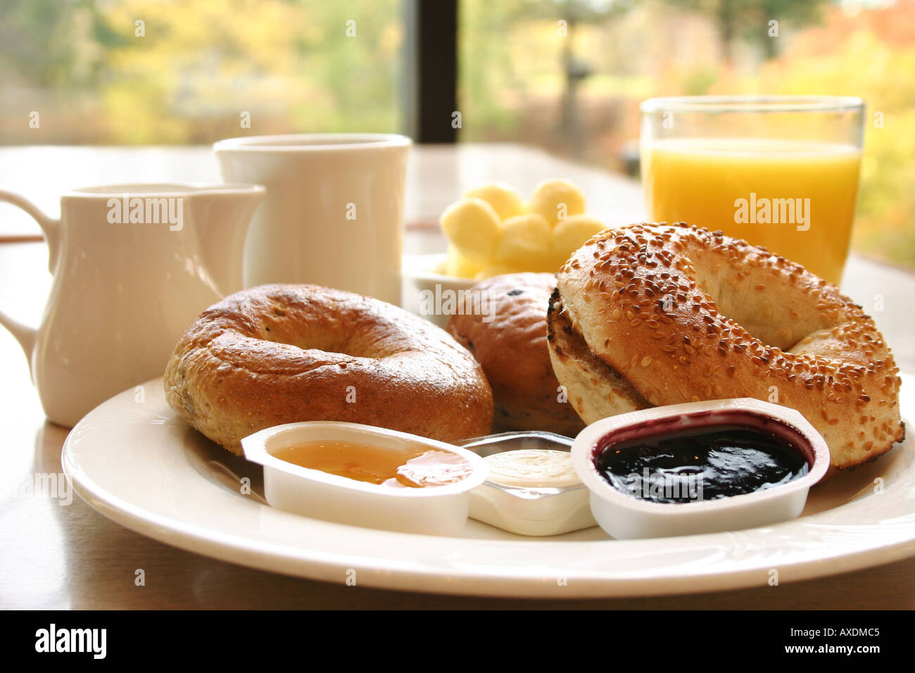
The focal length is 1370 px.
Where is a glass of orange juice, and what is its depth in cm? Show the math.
Location: (758, 171)
Opposite edges: (642, 140), (856, 197)
Apparent size = √((856 - 642)² + (197 - 140)²) = 221 px
Physical size ≈ 9.0 cm
Distance = focal length · physical size / apparent size = 1370 · 9.0 / 221 = 55.8 cm
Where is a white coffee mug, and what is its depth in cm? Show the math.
Location: (323, 209)
Opposite edges: (217, 143), (400, 258)
Apparent size = √((400 - 217)² + (258 - 143)²) = 216 px
Physical size ≈ 8.2 cm
Distance = focal length · physical size / apparent size = 1370 · 8.2 / 216 = 52.0 cm
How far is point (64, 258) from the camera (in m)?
0.46
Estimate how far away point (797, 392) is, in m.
0.40
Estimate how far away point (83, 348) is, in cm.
45.7
